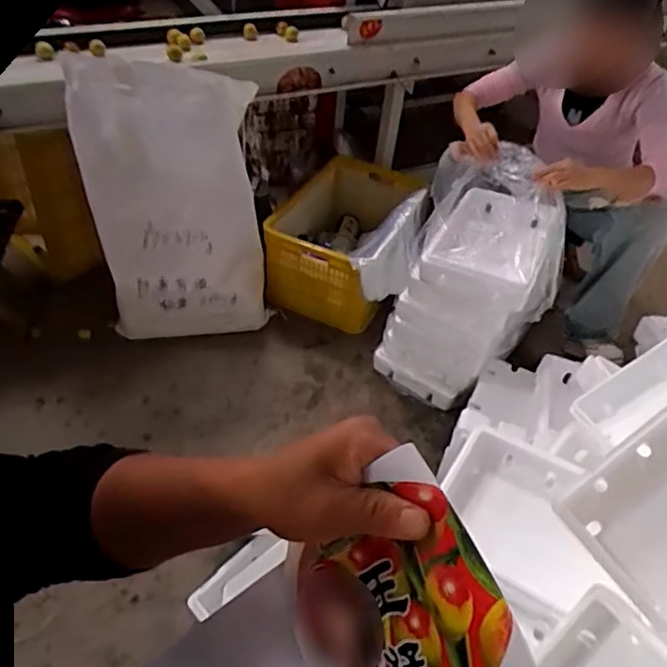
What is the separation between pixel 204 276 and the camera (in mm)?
1648

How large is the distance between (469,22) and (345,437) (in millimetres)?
2140

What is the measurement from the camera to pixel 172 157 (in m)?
1.41

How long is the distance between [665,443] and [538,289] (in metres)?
0.66

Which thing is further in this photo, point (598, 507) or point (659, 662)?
point (598, 507)

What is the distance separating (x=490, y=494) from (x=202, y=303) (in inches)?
39.09

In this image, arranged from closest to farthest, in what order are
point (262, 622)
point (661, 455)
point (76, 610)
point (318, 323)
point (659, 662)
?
point (262, 622) < point (659, 662) < point (661, 455) < point (76, 610) < point (318, 323)

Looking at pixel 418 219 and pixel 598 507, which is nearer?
pixel 598 507

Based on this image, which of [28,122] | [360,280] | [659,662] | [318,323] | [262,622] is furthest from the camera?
[318,323]

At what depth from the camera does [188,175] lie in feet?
4.79

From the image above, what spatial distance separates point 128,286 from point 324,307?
23.50 inches

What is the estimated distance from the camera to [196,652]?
0.37 meters

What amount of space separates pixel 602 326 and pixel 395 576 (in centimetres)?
176.7

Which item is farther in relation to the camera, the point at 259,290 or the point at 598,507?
the point at 259,290

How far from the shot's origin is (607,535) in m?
0.89

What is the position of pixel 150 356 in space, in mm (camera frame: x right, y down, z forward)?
(-554, 69, 1801)

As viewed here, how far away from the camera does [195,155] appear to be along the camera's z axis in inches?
55.78

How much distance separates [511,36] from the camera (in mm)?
2238

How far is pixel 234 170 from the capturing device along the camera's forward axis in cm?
149.7

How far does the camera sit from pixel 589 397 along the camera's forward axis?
1.26 meters

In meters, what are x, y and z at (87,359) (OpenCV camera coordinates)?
(-0.729, 0.076, 1.766)

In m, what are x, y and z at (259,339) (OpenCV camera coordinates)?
(-0.227, 0.019, 1.841)

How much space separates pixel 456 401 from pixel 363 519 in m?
1.49
